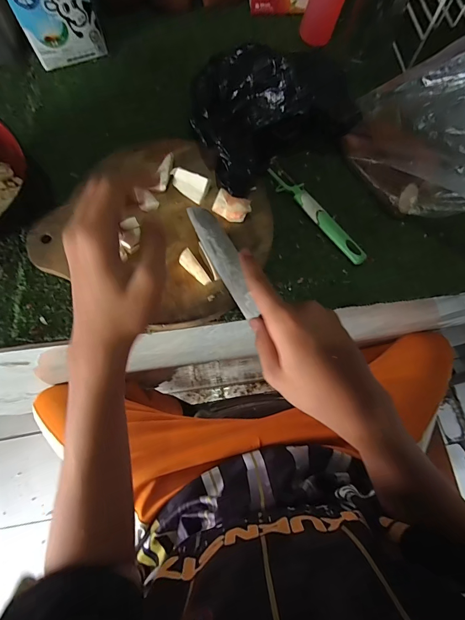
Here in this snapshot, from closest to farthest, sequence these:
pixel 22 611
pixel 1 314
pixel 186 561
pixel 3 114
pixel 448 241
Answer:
pixel 22 611 → pixel 186 561 → pixel 1 314 → pixel 448 241 → pixel 3 114

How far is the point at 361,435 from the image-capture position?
237 mm

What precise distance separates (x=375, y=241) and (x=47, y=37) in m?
0.508

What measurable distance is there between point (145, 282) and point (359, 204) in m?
0.297

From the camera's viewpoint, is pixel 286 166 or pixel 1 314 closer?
pixel 1 314

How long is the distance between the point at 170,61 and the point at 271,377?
47.5 centimetres

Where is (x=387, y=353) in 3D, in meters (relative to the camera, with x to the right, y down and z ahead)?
(0.296, 0.084, 0.627)

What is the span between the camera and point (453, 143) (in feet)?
0.990

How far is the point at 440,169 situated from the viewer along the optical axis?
12.74 inches

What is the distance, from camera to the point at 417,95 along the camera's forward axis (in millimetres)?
326

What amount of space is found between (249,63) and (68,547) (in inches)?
18.83

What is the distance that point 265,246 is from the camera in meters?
0.363

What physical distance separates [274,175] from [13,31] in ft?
1.372

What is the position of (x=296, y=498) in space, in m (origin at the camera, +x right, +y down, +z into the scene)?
(0.071, 0.208, 0.363)

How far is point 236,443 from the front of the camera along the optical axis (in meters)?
0.526

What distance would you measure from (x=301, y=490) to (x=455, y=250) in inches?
13.22

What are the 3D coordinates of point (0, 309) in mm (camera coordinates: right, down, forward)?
(-255, -1, 360)

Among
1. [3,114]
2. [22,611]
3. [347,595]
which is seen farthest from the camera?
[3,114]

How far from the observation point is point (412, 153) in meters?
0.345

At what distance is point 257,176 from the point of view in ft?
1.283

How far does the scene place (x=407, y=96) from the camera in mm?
335

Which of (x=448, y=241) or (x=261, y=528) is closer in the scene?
(x=261, y=528)

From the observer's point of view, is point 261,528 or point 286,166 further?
point 286,166
